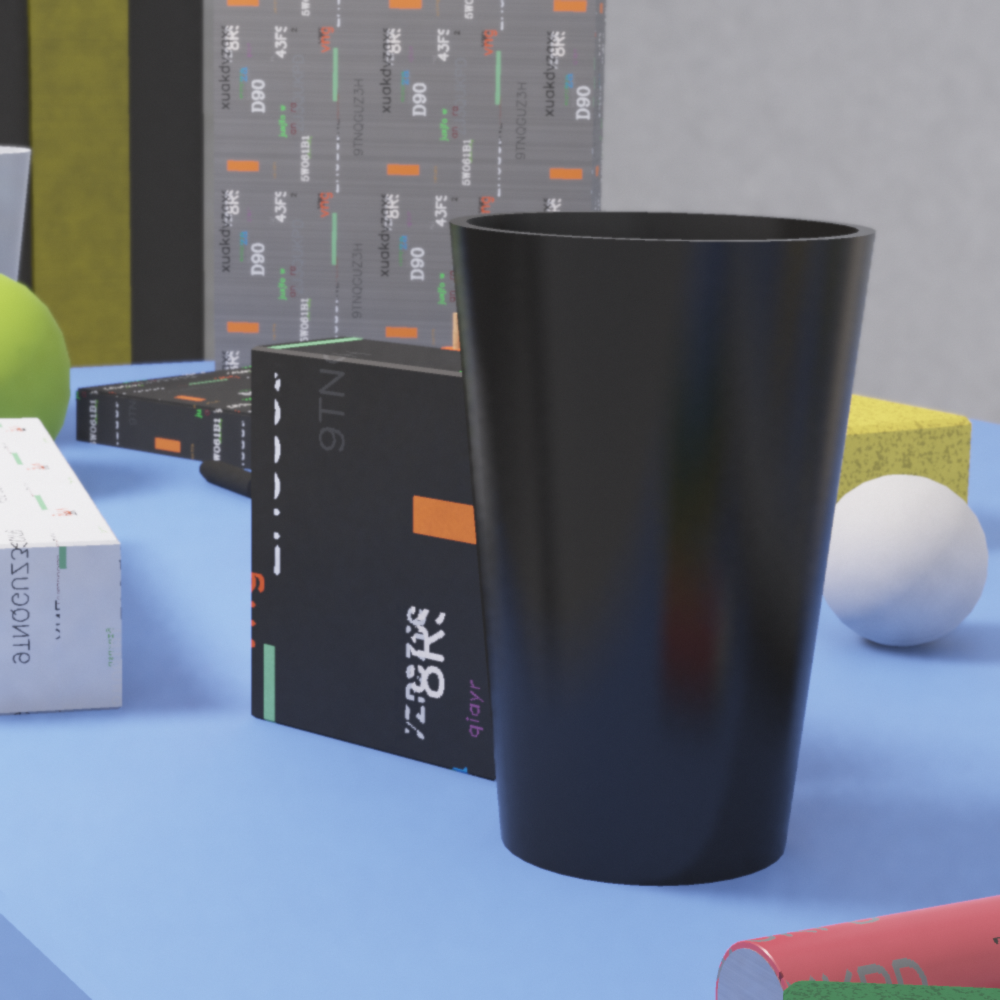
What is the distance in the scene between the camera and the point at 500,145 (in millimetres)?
1034

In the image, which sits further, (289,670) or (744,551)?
(289,670)

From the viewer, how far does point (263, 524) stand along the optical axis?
1.716ft

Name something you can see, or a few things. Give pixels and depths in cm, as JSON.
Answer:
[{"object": "plug", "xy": [227, 477], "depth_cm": 80.0}, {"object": "box", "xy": [367, 551], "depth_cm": 50.4}]

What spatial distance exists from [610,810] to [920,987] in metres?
0.123

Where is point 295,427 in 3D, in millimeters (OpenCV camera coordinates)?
(-43, -15, 513)

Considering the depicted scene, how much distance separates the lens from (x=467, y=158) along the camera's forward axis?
103.7 cm

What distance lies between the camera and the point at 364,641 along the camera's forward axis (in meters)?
0.508

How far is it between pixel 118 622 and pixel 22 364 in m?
0.248

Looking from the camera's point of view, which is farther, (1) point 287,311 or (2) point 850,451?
(1) point 287,311

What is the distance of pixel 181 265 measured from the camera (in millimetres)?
4138

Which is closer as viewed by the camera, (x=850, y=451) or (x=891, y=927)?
(x=891, y=927)

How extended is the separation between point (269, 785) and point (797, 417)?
13.9 centimetres

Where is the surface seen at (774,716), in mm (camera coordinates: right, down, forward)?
(49, 38, 431)

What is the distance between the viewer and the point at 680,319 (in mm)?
402

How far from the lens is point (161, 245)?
4095mm

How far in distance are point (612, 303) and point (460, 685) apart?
4.59 inches

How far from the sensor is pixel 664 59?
355.7 centimetres
